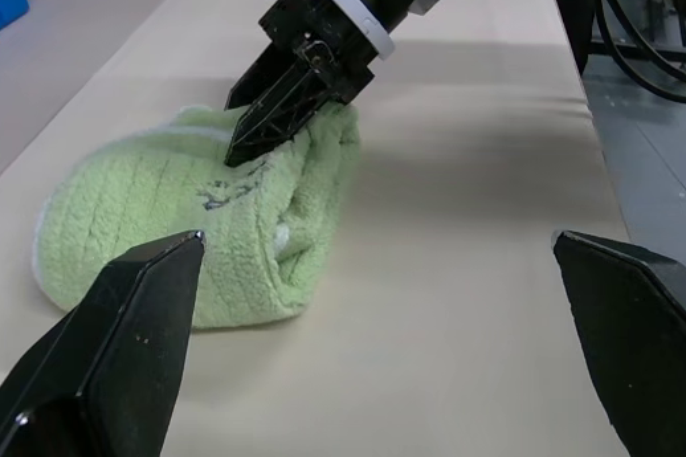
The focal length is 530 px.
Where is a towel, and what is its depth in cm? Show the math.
Location: (159, 182)
Endpoints: (39, 221), (338, 215)
Size in the image = √((338 - 39)² + (221 - 215)²) = 299 px
Real size ≈ 14.7 cm
Distance = focal length · real size / size in the image = 530 · 14.7 / 299 = 26.1 cm
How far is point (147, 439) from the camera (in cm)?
7.3
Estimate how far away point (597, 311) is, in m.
0.088
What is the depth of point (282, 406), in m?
0.217
